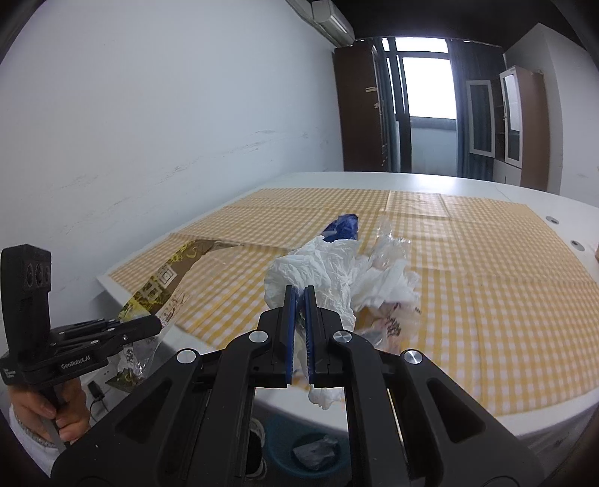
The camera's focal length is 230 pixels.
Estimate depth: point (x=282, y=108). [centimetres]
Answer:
131.0 cm
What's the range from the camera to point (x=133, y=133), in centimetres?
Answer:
56.5 cm
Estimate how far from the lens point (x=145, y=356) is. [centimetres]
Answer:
15.8 cm
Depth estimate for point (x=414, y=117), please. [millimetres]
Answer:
2886 mm
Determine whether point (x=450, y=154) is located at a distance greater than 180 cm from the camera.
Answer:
Yes
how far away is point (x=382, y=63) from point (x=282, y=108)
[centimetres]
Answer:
236.6 cm
